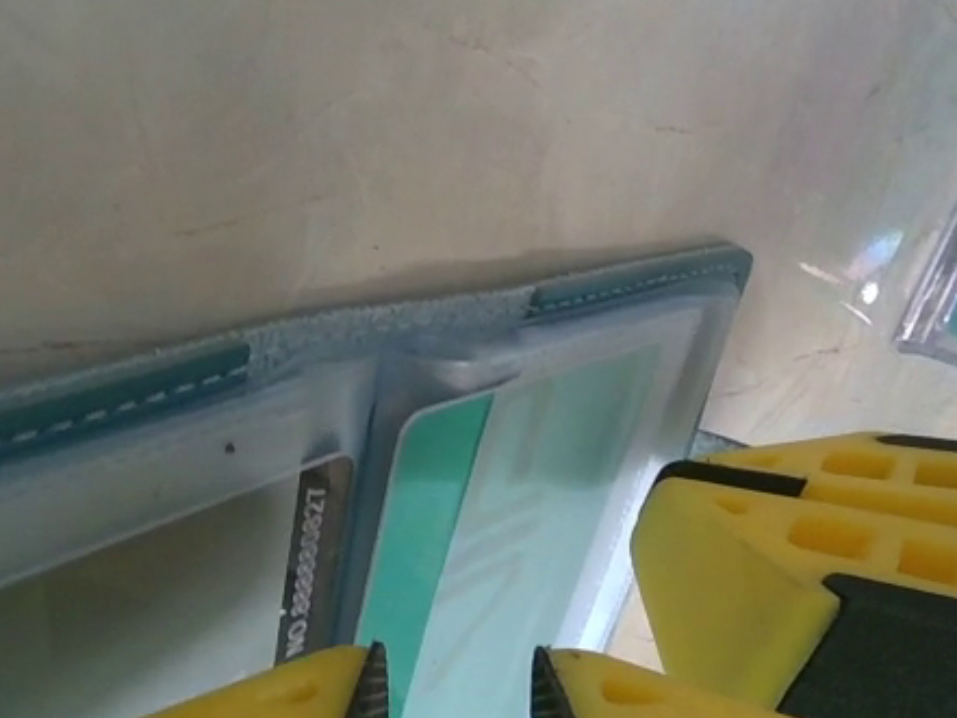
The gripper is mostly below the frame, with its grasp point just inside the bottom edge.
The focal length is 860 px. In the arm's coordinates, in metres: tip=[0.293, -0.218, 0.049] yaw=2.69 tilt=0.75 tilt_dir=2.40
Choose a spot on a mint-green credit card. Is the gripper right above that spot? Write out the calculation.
Mint-green credit card: at (502, 484)
Where the gripper would land: (353, 584)
Offset right in the image ≈ 0.025 m
Offset up in the image ≈ 0.000 m
Image right, in the arm's axes = (cos(yaw), sin(yaw)) = (cos(2.69), sin(2.69)) = (-0.900, 0.436)
Image up, in the arm's axes = (-sin(yaw), cos(yaw)) = (-0.436, -0.900)
Move = offset right × image right + offset up × image up = 0.025 × (-0.900, 0.436) + 0.000 × (-0.436, -0.900) = (-0.023, 0.011) m
Target = tip + move = (0.293, -0.218) + (-0.023, 0.011) = (0.270, -0.207) m
Distance to move = √((-0.023)² + 0.011²) = 0.025 m
Lined up (within 0.02 m)? 0.025 ≥ 0.02, so no
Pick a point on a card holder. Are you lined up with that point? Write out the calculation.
Card holder: at (16, 571)
Where the gripper would land: (353, 584)
Offset right in the image ≈ -0.032 m
Offset up in the image ≈ 0.027 m
Image right, in the arm's axes = (cos(yaw), sin(yaw)) = (cos(2.69), sin(2.69)) = (-0.900, 0.436)
Image up, in the arm's axes = (-sin(yaw), cos(yaw)) = (-0.436, -0.900)
Move = offset right × image right + offset up × image up = -0.032 × (-0.900, 0.436) + 0.027 × (-0.436, -0.900) = (0.017, -0.038) m
Target = tip + move = (0.293, -0.218) + (0.017, -0.038) = (0.310, -0.256) m
Distance to move = √(0.017² + (-0.038)²) = 0.042 m
Lined up (within 0.02 m)? 0.042 ≥ 0.02, so no
